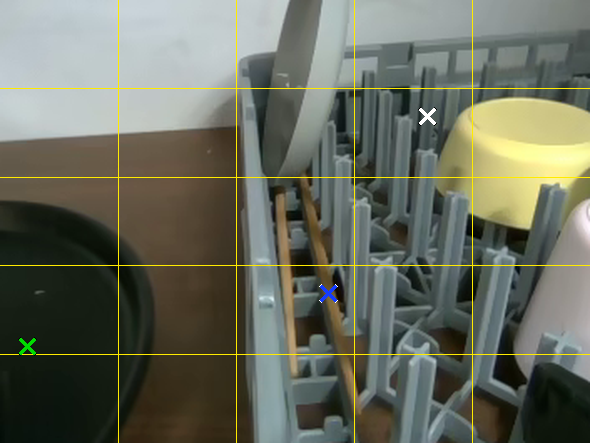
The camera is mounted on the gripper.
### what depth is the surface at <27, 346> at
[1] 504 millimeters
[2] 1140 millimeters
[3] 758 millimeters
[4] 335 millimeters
[4]

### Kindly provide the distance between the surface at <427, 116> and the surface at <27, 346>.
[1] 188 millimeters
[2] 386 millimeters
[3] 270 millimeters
[2]

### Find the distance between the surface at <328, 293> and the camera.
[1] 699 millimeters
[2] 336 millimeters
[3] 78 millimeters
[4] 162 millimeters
[2]

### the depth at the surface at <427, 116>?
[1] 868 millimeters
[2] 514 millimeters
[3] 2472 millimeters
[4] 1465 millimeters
[2]

